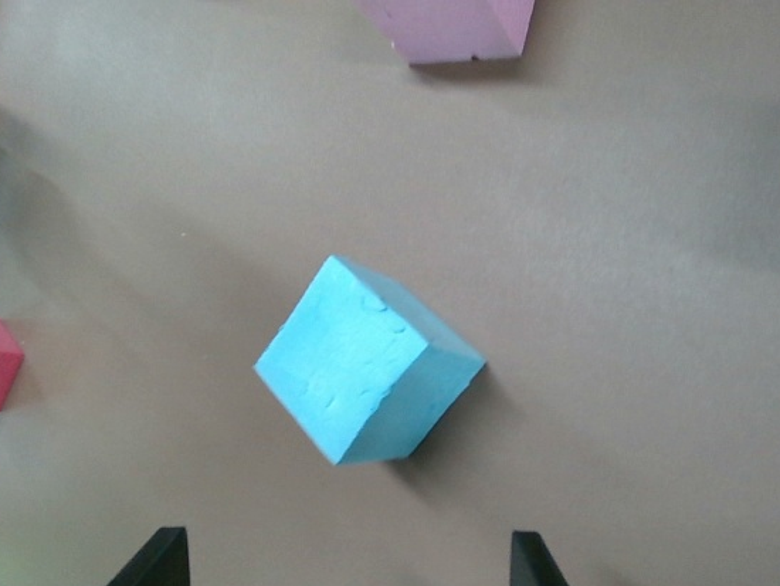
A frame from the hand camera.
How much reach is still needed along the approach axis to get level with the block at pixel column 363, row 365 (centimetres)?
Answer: 5.5 centimetres
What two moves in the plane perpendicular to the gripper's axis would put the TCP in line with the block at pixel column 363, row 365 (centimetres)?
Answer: right by 0.1 centimetres, up by 4.5 centimetres
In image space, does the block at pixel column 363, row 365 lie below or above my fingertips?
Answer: above
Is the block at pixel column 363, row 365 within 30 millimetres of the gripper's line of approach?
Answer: no
